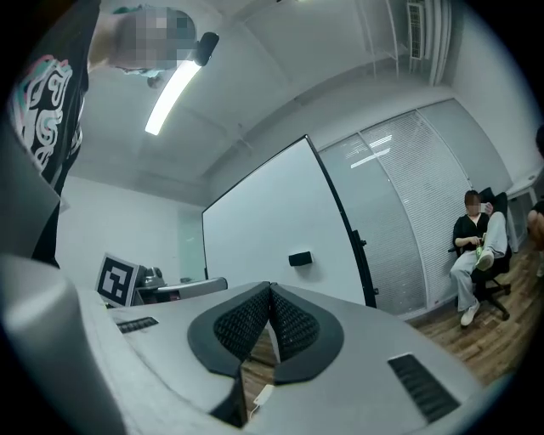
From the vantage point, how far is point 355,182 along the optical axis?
1390 mm

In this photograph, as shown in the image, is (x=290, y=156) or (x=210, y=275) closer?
(x=290, y=156)

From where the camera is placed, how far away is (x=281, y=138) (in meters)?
2.06

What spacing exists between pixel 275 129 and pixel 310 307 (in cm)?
270.1

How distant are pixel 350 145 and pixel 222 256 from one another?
78.96 inches

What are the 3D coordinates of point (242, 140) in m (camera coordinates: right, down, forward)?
(-0.586, -1.491, 2.292)

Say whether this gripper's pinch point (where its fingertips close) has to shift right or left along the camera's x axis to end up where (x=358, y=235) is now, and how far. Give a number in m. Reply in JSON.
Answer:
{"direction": "right", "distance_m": 0.339}

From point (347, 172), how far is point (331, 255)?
4.594 feet

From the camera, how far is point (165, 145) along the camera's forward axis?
182.6 cm

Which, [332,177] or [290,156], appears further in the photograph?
[332,177]

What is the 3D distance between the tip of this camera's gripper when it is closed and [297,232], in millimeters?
512

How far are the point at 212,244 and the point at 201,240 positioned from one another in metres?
1.43

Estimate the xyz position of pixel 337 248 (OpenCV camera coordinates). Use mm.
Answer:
(265, 134, 486)

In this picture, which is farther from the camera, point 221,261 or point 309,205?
point 221,261

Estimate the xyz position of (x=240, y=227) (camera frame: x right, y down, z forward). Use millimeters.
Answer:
(-210, 76, 842)

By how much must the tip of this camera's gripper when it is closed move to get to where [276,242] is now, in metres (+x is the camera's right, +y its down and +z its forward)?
(0.030, 0.086, 0.554)

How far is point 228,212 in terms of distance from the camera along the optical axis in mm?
954

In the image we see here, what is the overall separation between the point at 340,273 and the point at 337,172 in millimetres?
1460

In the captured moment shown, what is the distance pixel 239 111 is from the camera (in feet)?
5.85

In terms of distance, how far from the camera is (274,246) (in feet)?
2.19

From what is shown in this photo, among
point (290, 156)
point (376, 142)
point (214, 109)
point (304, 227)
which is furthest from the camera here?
point (214, 109)

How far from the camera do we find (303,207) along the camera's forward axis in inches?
23.76

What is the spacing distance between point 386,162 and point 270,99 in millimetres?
1986

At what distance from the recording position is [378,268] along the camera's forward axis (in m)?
1.11

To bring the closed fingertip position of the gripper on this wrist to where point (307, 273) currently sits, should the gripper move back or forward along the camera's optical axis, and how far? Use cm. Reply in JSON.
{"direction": "forward", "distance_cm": 43.4}

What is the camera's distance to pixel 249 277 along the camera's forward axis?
73.6 centimetres

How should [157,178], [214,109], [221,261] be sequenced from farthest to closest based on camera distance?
1. [157,178]
2. [214,109]
3. [221,261]
